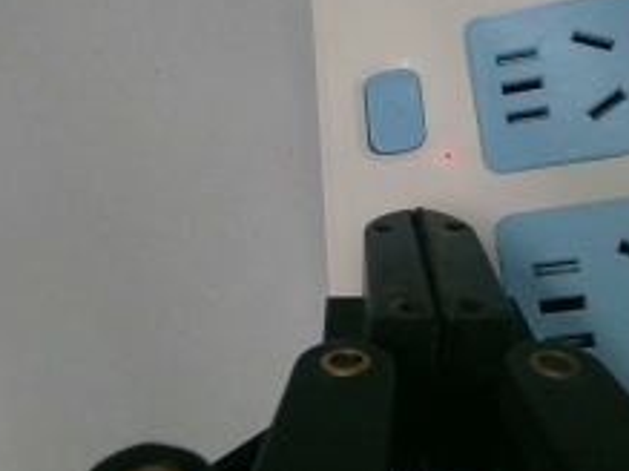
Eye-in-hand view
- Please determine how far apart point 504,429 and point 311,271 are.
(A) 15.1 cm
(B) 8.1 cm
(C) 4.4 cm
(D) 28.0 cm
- B
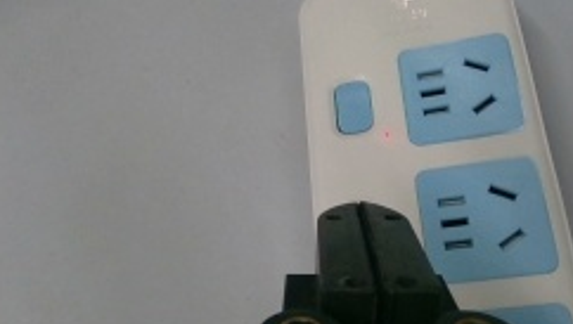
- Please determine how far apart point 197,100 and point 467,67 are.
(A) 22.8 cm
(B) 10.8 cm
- B
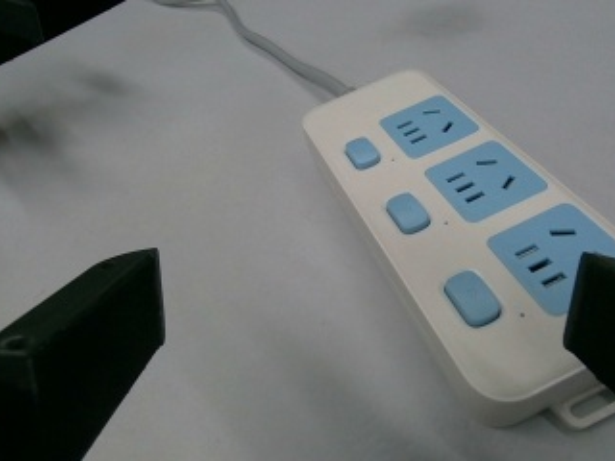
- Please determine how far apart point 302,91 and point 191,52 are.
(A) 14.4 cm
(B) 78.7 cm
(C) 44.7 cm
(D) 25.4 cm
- A
